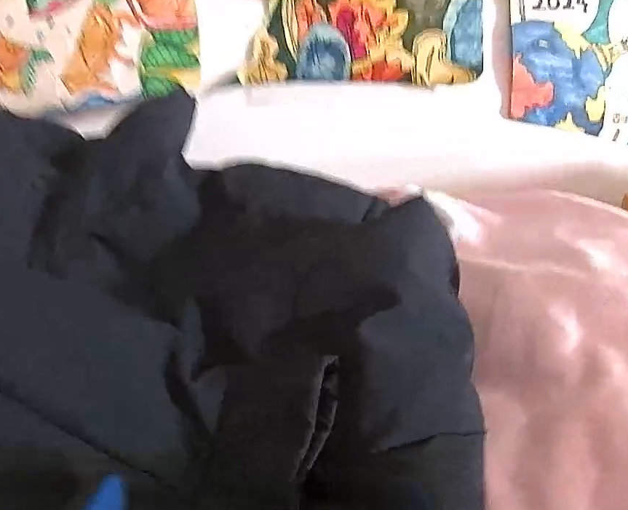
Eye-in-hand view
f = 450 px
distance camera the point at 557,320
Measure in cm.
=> 19.7 cm.
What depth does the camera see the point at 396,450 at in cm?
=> 13.6 cm.
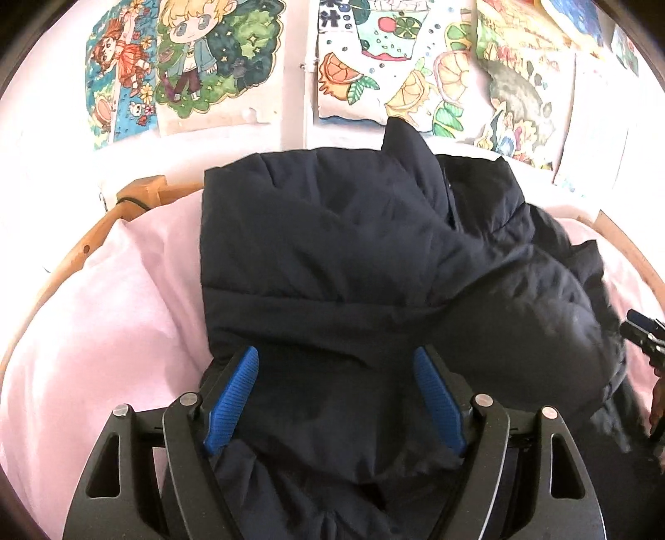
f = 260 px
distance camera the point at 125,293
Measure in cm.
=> 15.3 cm.
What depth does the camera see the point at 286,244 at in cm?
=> 17.7 cm.
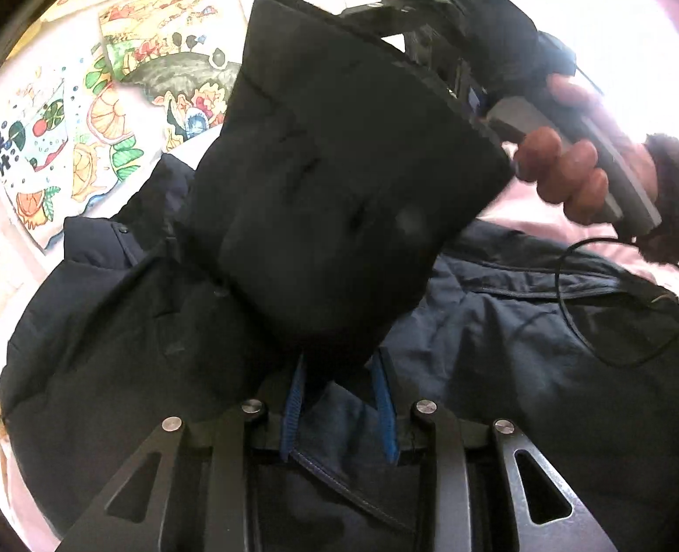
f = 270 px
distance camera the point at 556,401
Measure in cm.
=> 9.2 cm.
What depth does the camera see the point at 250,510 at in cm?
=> 4.0 cm.
